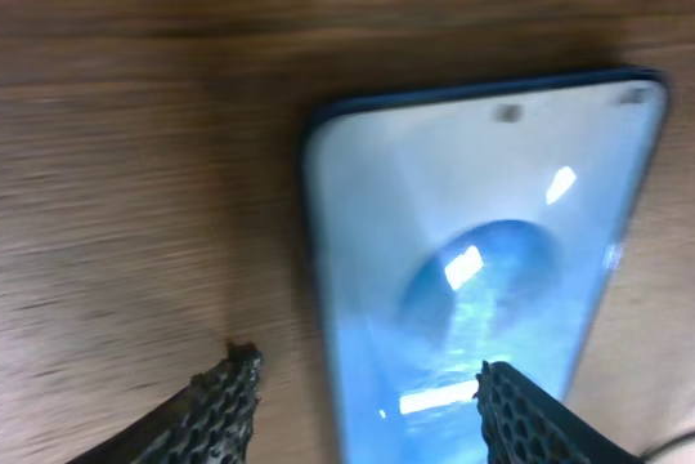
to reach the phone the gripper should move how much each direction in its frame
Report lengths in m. Right 0.019 meters, up 0.047 meters and forward 0.002 meters.
